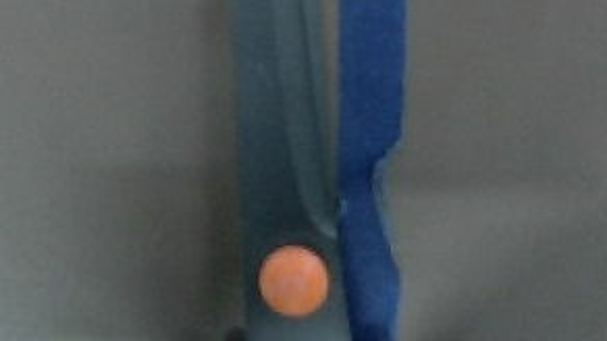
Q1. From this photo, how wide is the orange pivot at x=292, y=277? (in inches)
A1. 0.4 inches

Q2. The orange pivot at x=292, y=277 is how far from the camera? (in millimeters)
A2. 140 millimeters

